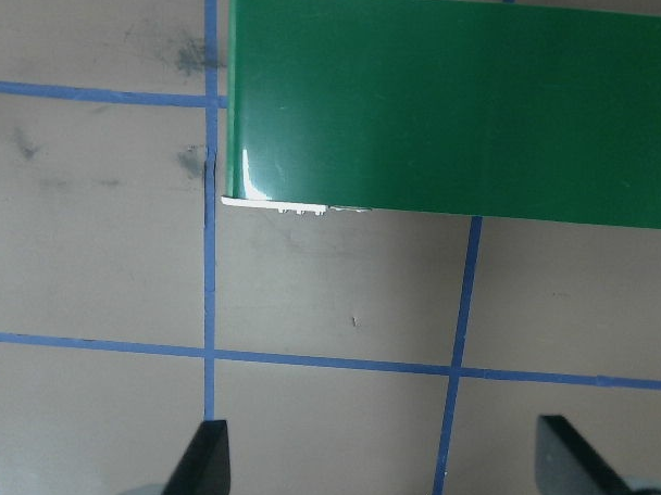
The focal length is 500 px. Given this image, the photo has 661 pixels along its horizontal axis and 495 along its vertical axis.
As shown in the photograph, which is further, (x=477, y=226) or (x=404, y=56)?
(x=477, y=226)

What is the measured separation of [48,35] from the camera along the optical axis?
1.399 feet

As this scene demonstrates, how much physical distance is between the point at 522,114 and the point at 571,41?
58mm

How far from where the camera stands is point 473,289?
46.6 cm

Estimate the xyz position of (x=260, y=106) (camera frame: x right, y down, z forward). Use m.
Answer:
(-0.051, -0.102, 0.365)

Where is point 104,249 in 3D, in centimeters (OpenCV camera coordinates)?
(-21.0, 0.2, 47.2)

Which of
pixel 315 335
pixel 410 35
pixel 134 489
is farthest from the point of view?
pixel 134 489

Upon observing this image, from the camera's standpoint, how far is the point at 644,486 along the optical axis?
0.512 metres

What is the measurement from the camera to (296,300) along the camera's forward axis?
1.563 ft

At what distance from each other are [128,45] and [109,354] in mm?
290

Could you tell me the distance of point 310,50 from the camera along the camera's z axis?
355 mm

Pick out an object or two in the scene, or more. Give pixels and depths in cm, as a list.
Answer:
- belt (456, 97): 35.8 cm

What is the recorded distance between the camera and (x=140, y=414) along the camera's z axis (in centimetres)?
51.5

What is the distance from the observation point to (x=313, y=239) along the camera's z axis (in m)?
0.460

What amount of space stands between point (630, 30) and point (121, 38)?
15.46 inches

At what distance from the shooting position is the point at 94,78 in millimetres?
434

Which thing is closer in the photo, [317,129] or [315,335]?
[317,129]

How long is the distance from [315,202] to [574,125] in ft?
0.642
